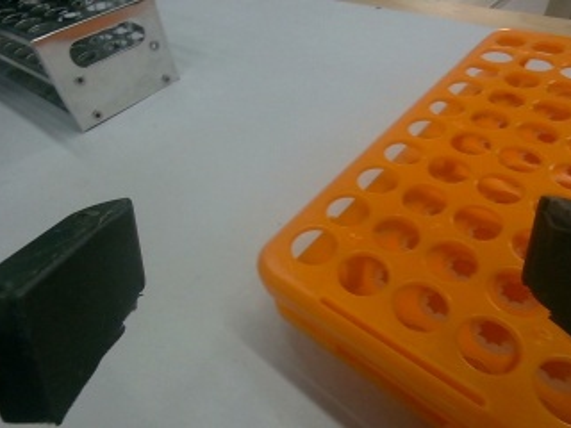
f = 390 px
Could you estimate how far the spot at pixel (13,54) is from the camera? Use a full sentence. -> The distance from the camera to the spot at pixel (13,54) is 32.3 centimetres.
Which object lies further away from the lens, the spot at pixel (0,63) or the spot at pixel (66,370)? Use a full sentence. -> As for the spot at pixel (0,63) and the spot at pixel (66,370), the farther away is the spot at pixel (0,63).
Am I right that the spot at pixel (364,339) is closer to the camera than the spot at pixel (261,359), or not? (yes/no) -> Yes.
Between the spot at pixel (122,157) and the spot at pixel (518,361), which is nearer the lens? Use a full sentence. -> Between the spot at pixel (518,361) and the spot at pixel (122,157), the one that comes first in depth is the spot at pixel (518,361).
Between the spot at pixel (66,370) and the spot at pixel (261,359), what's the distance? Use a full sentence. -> In the real scene, the spot at pixel (66,370) and the spot at pixel (261,359) are separated by 11.5 centimetres, point to point.
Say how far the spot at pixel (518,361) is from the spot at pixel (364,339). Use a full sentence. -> In the real scene, the spot at pixel (518,361) and the spot at pixel (364,339) are separated by 4.4 centimetres, point to point.
